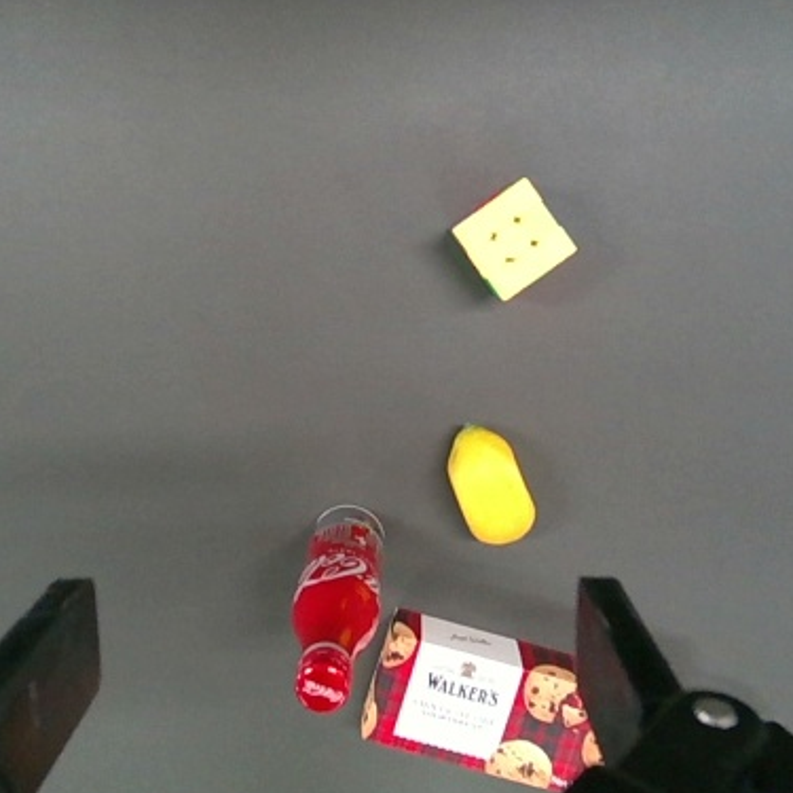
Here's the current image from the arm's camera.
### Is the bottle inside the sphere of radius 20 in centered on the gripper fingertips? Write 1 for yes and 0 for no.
1

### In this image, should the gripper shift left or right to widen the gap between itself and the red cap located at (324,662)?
right

